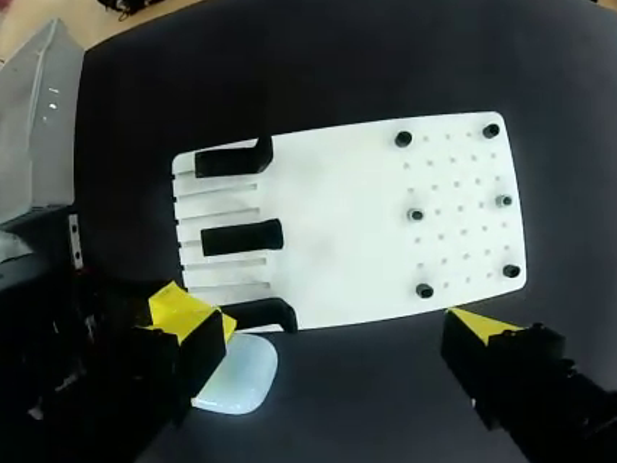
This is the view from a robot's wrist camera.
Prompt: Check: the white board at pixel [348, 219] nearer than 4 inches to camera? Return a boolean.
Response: false

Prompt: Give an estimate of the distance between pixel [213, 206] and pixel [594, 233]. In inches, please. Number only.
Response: 14.7

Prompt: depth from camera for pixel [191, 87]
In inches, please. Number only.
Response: 10.0

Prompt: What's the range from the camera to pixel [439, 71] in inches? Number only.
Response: 9.0

